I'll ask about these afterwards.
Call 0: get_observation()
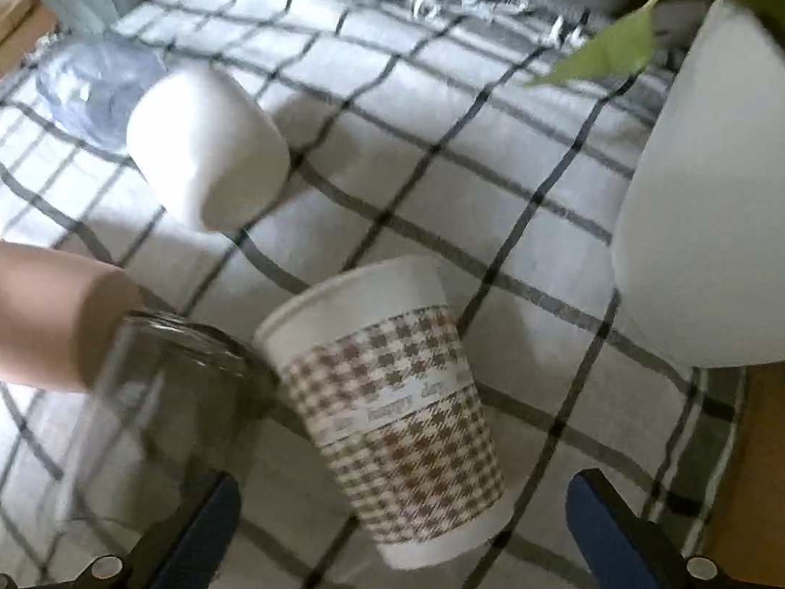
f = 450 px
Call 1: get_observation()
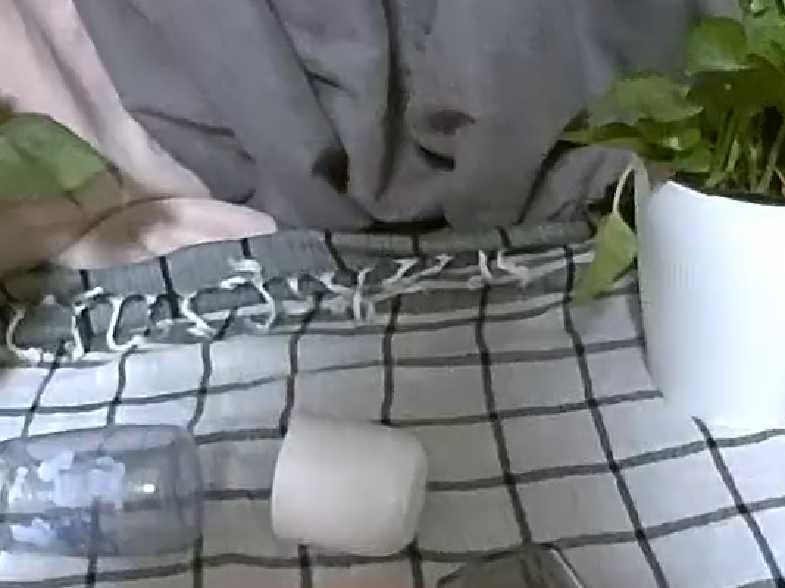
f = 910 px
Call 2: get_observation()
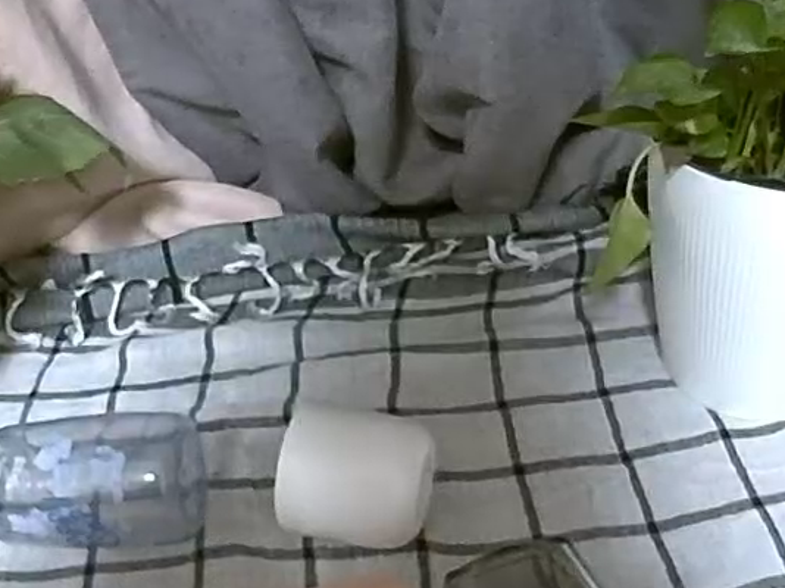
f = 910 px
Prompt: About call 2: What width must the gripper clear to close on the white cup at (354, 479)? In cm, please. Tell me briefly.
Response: Maybe 7.2 centimeters.

